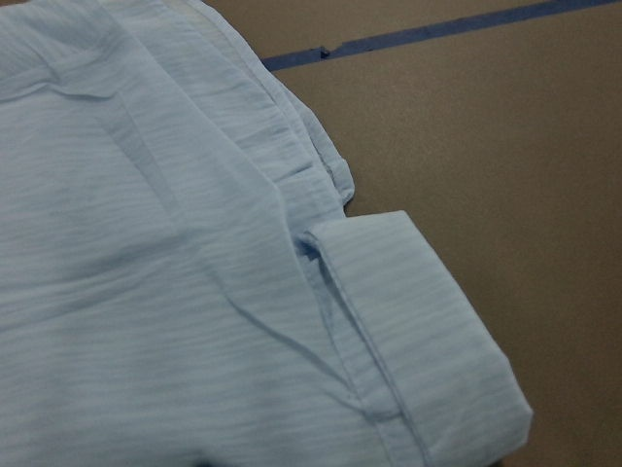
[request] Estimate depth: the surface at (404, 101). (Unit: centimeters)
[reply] Looks like 23 cm.
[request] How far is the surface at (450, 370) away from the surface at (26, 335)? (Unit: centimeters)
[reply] It's about 17 cm.
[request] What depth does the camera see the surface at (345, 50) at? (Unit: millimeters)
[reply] About 245 mm from the camera.
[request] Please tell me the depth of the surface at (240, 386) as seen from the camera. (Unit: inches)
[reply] 7 in from the camera.
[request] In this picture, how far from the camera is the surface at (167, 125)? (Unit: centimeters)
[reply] 22 cm from the camera.
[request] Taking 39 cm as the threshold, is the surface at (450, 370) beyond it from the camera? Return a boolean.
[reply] False
